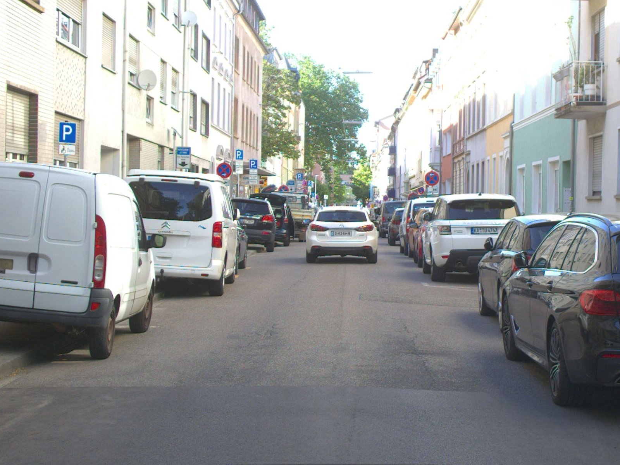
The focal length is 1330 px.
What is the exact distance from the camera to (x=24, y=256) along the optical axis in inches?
485

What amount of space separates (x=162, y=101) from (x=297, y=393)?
3244 centimetres

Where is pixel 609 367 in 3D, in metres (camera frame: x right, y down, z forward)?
(2.11, 0.94, 9.31)

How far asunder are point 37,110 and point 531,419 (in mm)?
17265

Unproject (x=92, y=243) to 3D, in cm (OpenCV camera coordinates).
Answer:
(-202, 10, 1232)

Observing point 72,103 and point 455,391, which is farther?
point 72,103

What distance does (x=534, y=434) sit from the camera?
29.4 ft

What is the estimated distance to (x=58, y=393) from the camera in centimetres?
1065

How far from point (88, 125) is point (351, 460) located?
20.1 metres

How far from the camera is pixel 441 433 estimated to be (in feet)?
29.3

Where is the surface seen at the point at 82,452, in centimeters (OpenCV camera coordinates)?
(-140, 134, 820)

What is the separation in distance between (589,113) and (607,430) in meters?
22.3

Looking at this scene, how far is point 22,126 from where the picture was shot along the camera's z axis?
943 inches

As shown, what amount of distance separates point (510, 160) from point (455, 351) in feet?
124

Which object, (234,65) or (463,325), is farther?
(234,65)

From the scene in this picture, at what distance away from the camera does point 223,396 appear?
34.3 ft

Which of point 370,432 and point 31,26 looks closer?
point 370,432

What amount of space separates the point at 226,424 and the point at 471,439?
1667 mm

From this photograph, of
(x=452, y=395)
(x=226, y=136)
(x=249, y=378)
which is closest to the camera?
(x=452, y=395)

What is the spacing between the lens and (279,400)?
1015 cm

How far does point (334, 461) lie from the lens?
7836mm

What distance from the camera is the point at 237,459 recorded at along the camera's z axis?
797 cm

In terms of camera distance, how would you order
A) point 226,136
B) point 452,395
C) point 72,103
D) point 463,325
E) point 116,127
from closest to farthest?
point 452,395 < point 463,325 < point 72,103 < point 116,127 < point 226,136
